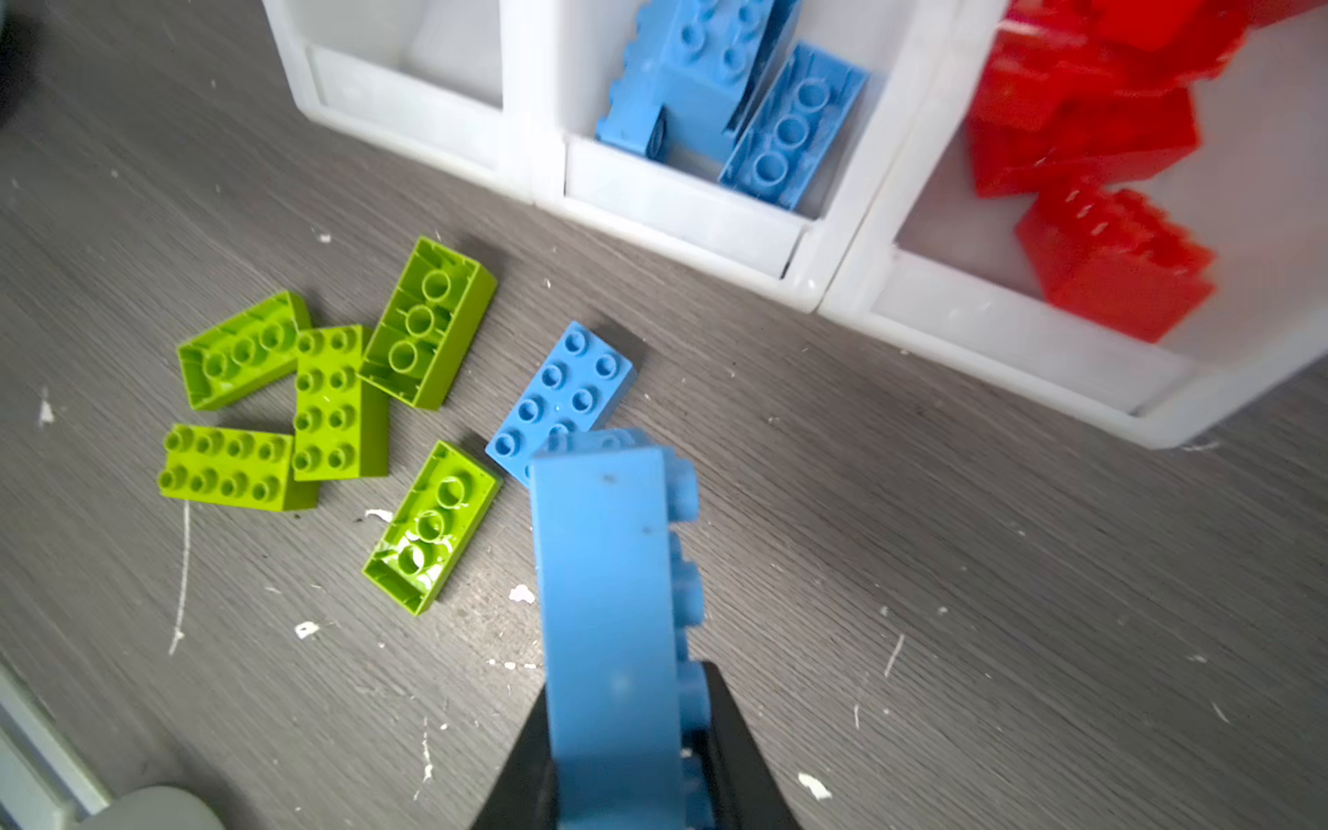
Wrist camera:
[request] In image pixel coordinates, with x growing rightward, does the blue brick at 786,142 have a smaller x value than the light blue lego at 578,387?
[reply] no
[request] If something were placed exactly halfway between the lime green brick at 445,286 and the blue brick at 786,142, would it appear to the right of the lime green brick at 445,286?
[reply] yes
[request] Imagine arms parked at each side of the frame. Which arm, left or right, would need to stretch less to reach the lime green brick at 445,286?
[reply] left
